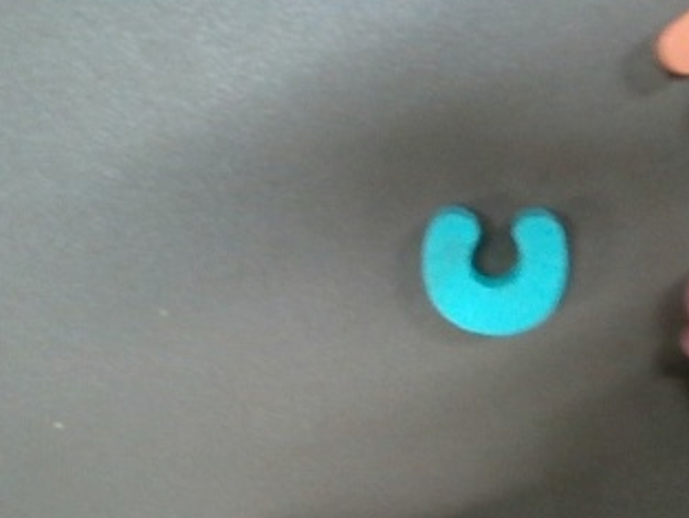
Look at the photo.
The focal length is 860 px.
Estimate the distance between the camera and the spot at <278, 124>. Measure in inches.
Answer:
6.0in
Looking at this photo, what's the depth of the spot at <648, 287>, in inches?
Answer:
5.9in
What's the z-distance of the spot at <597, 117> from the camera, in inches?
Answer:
5.7in
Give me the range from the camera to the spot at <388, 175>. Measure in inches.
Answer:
6.0in
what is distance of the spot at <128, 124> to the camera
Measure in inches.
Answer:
6.2in
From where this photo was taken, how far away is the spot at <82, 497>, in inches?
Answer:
6.8in
